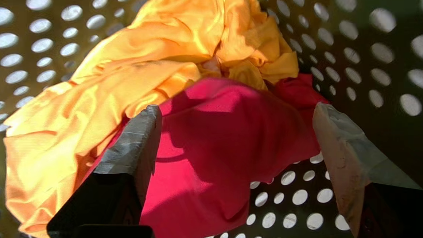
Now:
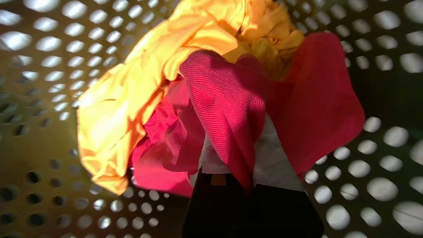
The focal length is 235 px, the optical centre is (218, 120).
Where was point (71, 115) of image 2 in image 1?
out of view
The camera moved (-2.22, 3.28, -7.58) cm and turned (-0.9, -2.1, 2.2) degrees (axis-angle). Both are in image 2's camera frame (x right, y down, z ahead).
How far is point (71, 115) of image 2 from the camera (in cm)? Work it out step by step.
In image 1: out of view, so can't triangulate
Depth by eye ≈ 31.9 cm
